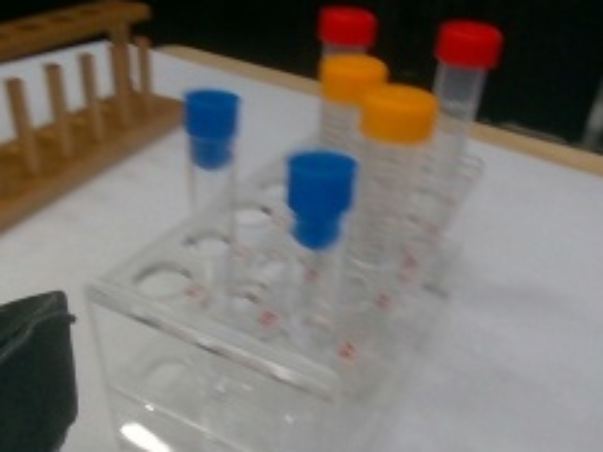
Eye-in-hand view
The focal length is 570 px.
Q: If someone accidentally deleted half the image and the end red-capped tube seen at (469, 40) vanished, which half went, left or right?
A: right
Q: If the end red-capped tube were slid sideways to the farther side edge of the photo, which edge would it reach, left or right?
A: left
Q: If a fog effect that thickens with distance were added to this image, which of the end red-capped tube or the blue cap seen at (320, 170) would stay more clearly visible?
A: the blue cap
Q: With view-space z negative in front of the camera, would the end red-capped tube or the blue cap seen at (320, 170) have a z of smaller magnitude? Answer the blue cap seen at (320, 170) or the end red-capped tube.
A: the blue cap
